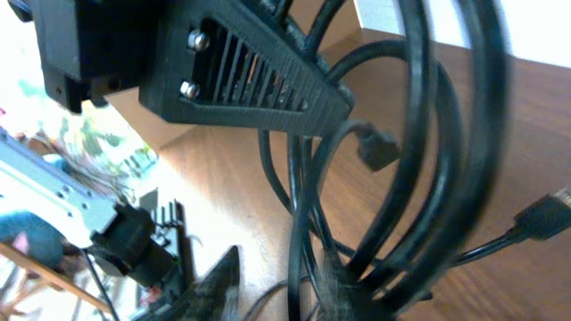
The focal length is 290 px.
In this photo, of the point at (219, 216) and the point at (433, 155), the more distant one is the point at (219, 216).
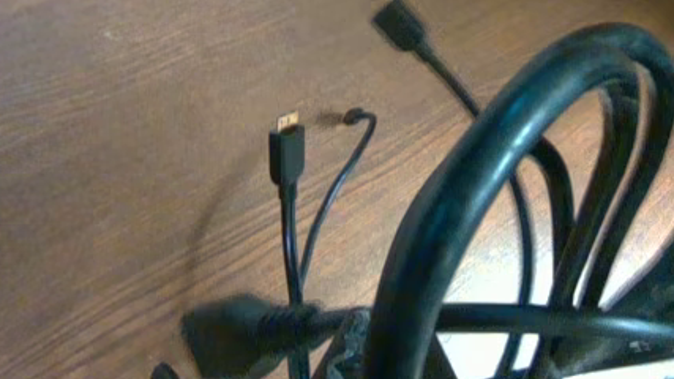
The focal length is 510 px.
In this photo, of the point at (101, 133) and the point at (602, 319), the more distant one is the point at (101, 133).
